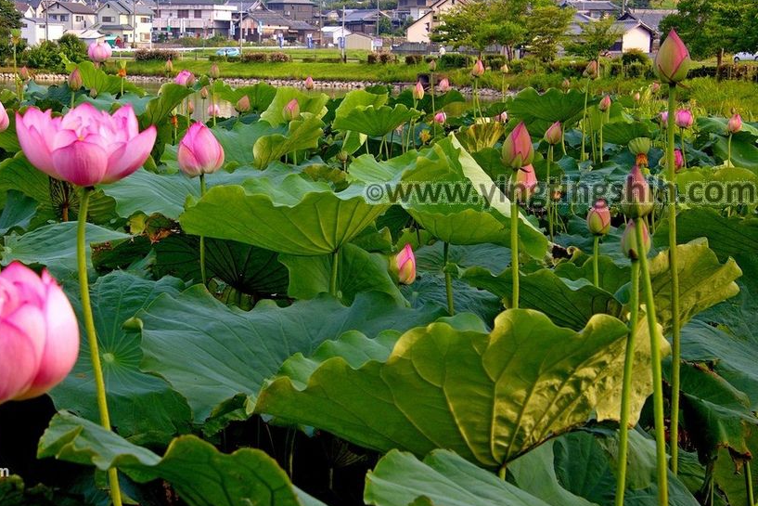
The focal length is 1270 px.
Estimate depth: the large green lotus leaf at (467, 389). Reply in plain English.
Seen from the camera, the large green lotus leaf at (467, 389) lies at a depth of 1.42 metres.
